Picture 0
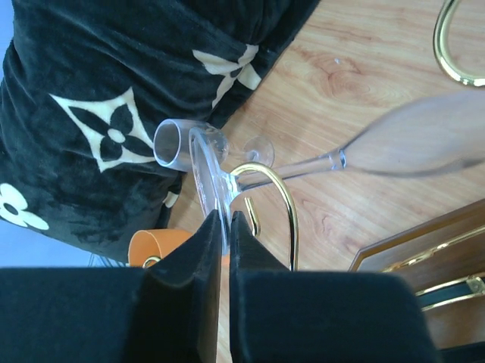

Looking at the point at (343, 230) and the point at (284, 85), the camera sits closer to the point at (343, 230).
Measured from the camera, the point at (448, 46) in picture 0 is 32.2 centimetres away.
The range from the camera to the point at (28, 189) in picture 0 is 46.4 centimetres.
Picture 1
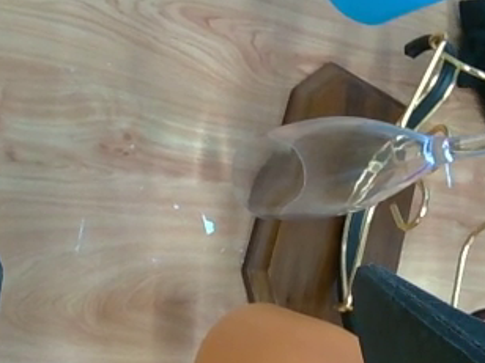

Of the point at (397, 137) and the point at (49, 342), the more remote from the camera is the point at (49, 342).
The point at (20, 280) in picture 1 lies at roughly 36.0 centimetres from the camera.
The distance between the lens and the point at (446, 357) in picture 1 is 10.0 centimetres.
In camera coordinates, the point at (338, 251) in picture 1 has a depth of 48.3 centimetres.
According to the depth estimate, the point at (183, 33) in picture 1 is 43.8 centimetres from the camera.
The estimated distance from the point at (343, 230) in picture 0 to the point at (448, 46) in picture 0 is 24.4 centimetres.
